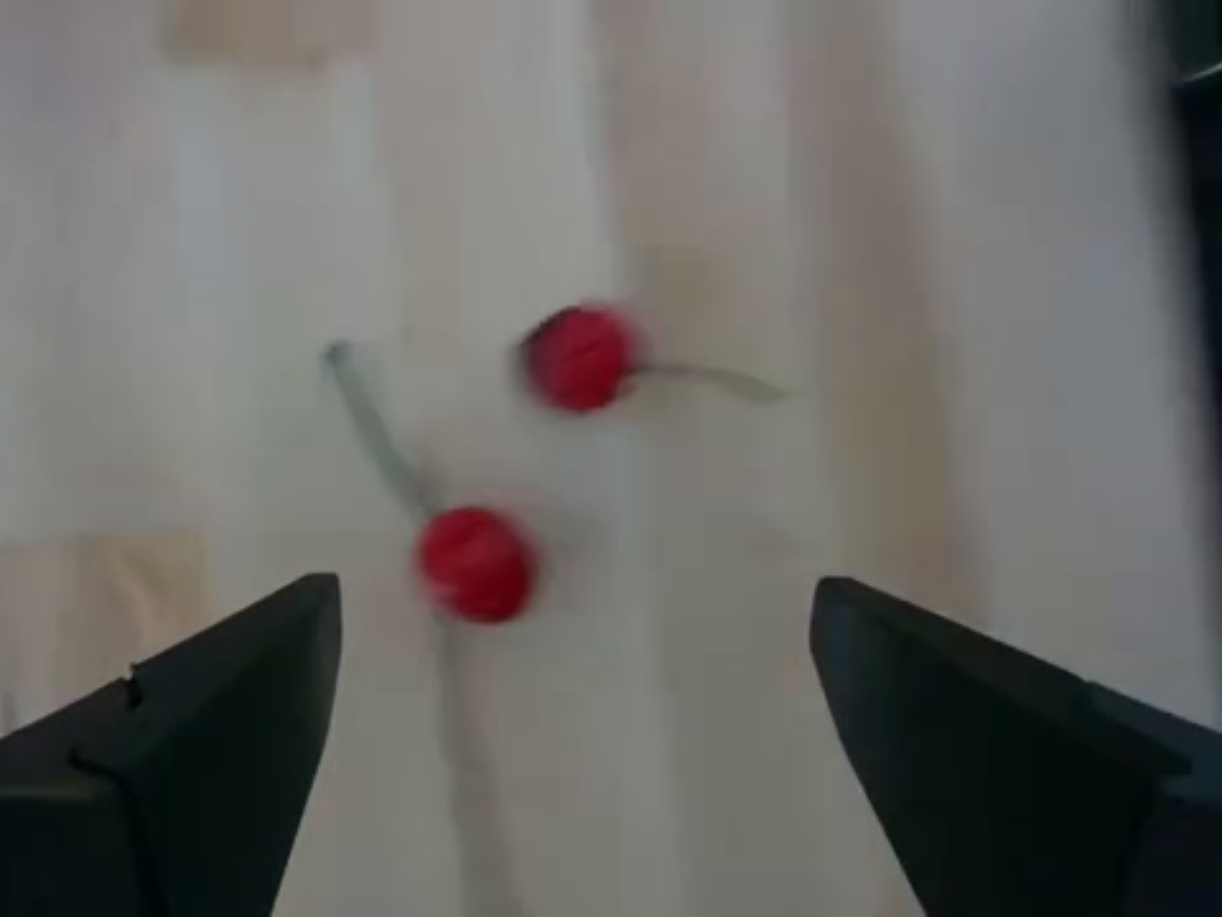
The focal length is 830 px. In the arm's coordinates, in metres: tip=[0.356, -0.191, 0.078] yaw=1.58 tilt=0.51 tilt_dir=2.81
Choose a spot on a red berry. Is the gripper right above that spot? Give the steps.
Red berry: pixel (474, 551)
Where the gripper would land: (517, 601)
Error right in the picture ≈ -0.008 m
Error up in the picture ≈ 0.009 m
Picture right, in the arm's axes = (cos(yaw), sin(yaw)) = (cos(1.58), sin(1.58)) = (-0.009, 1.000)
Picture up, in the arm's axes = (-sin(yaw), cos(yaw)) = (-1.000, -0.009)
Move = error right × picture right + error up × picture up = -0.008 × (-0.009, 1.000) + 0.009 × (-1.000, -0.009) = (-0.009, -0.008) m
Target = tip + move = (0.356, -0.191) + (-0.009, -0.008) = (0.347, -0.199) m
Distance to move = √((-0.009)² + (-0.008)²) = 0.012 m
Lined up (within 0.02 m)? 0.012 < 0.02, so yes
